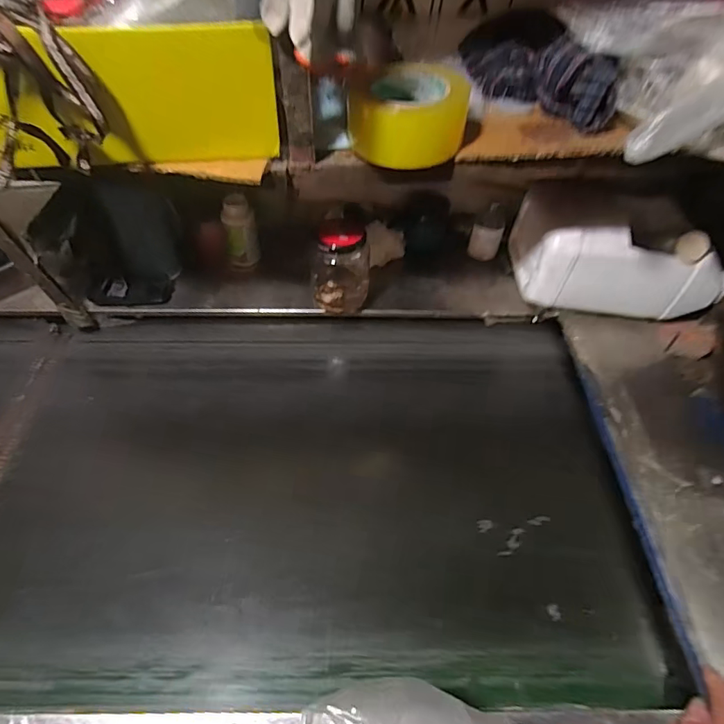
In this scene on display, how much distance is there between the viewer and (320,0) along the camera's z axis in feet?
1.16

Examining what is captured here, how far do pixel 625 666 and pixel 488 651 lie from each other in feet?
0.42

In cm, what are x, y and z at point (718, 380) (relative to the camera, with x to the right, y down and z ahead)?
(53.4, 2.8, 72.8)

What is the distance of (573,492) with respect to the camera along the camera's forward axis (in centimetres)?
56.3

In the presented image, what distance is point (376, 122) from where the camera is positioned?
0.46 m

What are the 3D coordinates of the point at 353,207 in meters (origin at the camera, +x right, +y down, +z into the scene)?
(-0.013, -0.240, 0.752)

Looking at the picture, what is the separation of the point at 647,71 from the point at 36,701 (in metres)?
0.82

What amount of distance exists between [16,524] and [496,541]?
1.767ft

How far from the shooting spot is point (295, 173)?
503 millimetres

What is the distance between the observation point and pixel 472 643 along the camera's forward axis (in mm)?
471

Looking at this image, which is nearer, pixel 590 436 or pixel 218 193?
pixel 590 436

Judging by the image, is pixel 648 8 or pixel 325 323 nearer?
pixel 648 8

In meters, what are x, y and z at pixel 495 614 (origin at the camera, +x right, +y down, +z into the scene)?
(0.135, 0.256, 0.492)

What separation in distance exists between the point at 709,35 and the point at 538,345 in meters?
0.38

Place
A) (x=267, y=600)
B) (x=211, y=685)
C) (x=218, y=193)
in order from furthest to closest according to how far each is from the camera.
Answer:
(x=218, y=193) → (x=267, y=600) → (x=211, y=685)

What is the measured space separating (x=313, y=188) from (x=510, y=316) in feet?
1.23

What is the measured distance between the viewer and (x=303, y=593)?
19.49 inches

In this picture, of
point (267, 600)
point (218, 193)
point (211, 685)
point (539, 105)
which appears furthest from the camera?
point (218, 193)

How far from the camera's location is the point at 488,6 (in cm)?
59.8

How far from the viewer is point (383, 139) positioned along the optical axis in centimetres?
46.5

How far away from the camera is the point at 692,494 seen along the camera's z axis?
547mm

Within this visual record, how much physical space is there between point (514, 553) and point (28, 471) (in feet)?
1.86

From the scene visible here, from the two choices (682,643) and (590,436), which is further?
(590,436)
